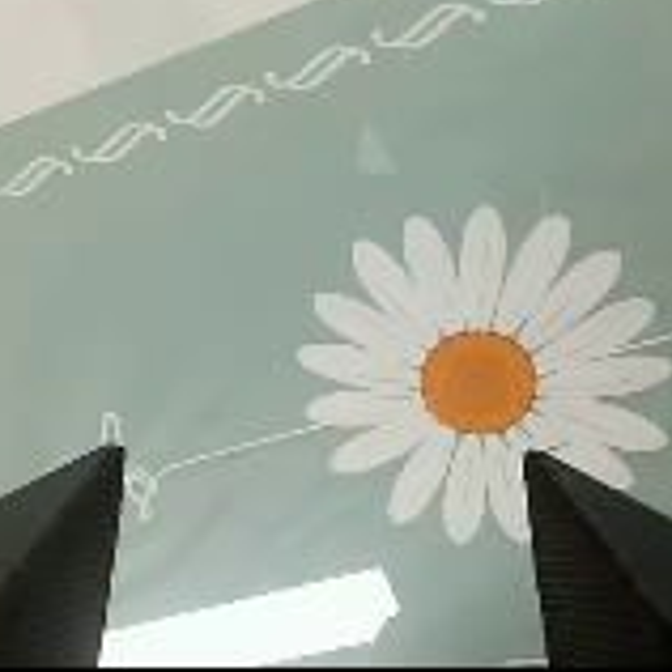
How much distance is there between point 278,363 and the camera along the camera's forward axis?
0.348 metres

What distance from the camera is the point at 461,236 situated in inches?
12.62

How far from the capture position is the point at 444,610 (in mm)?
371

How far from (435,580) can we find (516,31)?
0.191 metres

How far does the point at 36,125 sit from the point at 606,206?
0.184m

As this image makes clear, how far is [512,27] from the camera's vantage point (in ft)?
0.971

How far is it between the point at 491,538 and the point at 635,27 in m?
0.175

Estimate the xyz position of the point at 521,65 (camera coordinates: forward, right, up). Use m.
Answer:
(0.299, 0.054, 0.079)

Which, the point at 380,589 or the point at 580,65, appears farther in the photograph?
the point at 380,589

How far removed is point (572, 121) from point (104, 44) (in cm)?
14.6

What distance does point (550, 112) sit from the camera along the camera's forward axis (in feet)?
0.992

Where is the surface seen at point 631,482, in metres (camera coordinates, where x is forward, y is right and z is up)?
(0.340, 0.098, -0.049)

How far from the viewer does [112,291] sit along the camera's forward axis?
349 millimetres

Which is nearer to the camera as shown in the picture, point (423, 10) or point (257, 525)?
point (423, 10)

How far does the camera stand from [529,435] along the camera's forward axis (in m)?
0.340

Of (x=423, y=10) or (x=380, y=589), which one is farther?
(x=380, y=589)

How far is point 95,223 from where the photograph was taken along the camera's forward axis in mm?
342

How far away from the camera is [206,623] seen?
1.291ft

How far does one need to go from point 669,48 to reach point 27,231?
0.699ft

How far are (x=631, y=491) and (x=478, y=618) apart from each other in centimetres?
7.4

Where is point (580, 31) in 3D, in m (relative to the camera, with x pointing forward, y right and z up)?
(0.293, 0.070, 0.088)
